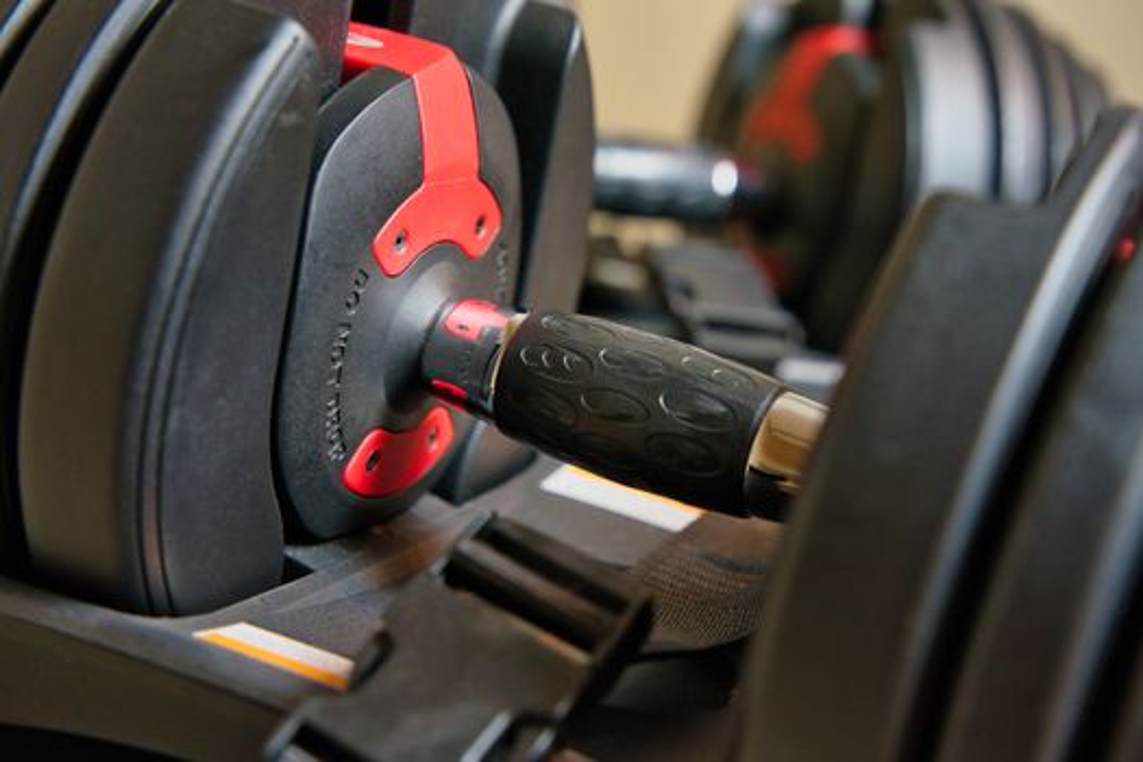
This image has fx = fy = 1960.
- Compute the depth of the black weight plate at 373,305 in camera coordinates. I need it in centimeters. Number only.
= 65
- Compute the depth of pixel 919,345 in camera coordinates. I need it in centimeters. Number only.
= 49
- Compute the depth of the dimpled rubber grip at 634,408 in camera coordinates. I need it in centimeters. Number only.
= 63
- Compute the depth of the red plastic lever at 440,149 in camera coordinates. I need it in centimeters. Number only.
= 66
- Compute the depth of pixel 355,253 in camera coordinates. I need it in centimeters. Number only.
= 63
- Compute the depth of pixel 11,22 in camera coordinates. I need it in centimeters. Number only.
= 62
